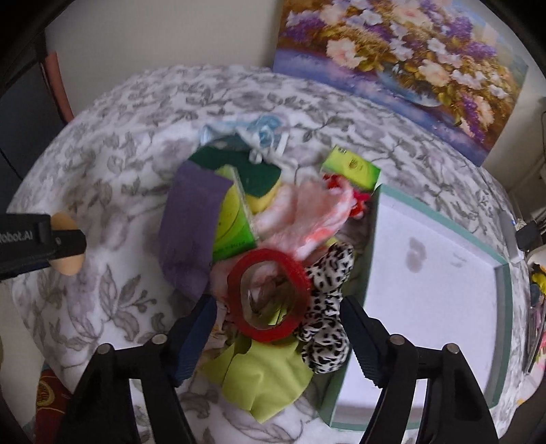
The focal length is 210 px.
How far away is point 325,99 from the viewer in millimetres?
335

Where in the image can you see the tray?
(505,270)

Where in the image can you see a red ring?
(270,294)

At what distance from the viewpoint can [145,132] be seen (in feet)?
0.77

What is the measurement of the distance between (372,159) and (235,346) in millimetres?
282

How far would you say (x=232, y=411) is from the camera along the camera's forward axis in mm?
124

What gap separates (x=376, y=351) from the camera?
0.07 m

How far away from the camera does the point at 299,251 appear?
5.59 inches

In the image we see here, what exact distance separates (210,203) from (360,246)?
15.2 centimetres

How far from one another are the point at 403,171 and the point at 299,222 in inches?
8.88

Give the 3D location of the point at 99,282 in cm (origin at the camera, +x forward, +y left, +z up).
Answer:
(15.5, 18.1, -4.3)

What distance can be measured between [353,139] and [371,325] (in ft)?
0.94

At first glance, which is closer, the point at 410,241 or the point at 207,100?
the point at 410,241

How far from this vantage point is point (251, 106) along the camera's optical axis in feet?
0.97

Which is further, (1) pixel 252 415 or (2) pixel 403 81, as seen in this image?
(2) pixel 403 81

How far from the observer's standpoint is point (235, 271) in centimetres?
13.1

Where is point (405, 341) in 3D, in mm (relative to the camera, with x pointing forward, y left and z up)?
(66, -52, -41)

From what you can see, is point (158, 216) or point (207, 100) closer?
point (158, 216)

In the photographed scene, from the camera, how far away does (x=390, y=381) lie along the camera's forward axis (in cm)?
4.9
